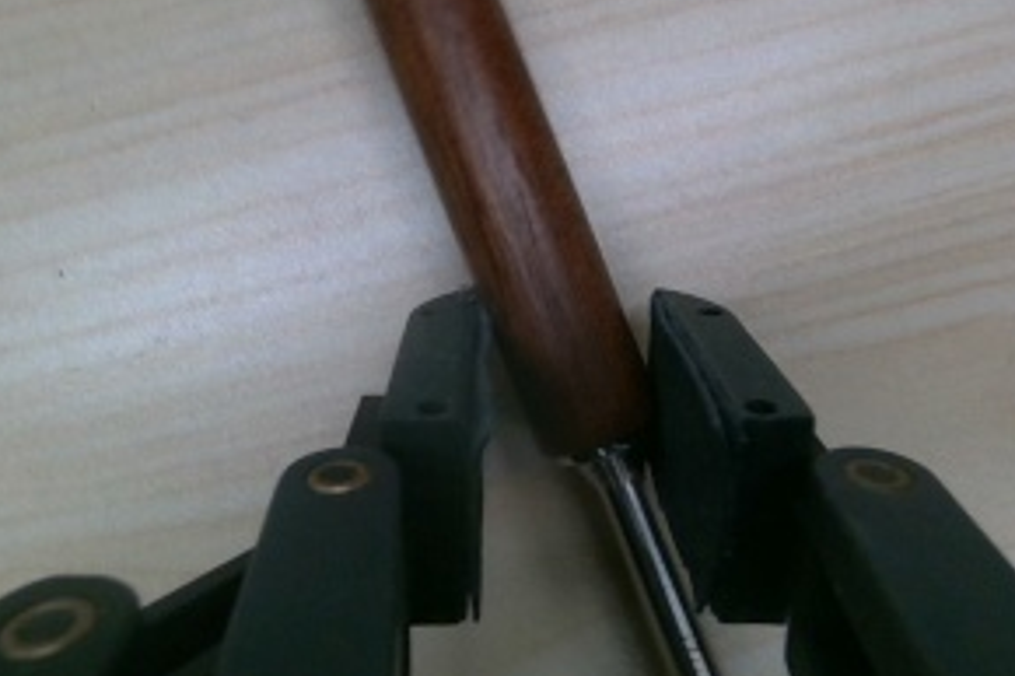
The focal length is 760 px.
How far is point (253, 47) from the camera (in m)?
0.11
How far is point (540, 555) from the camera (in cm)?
11.1
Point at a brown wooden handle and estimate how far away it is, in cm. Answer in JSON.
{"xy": [505, 187], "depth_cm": 8.6}
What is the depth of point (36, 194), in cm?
11.2
